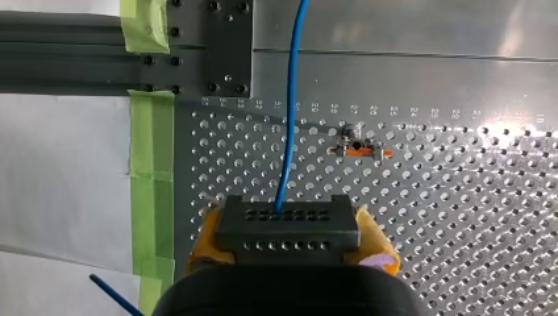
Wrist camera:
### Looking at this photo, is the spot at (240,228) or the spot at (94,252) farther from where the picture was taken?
spot at (94,252)

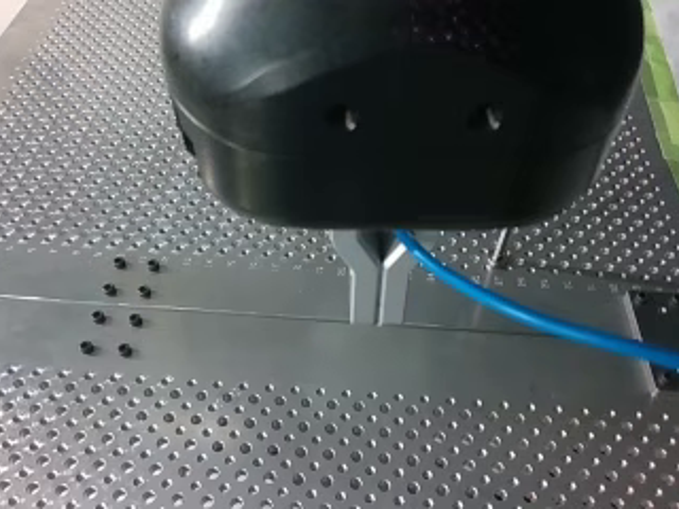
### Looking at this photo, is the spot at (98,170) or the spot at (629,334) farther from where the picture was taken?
spot at (98,170)

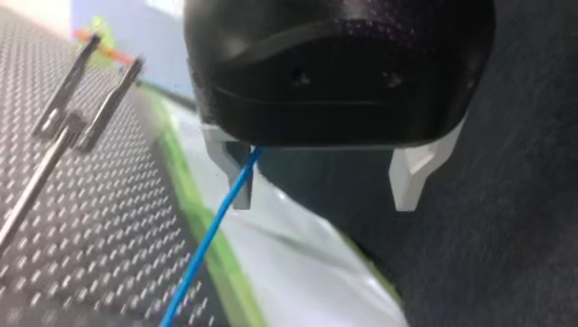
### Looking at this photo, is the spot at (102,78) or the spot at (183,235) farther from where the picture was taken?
spot at (102,78)

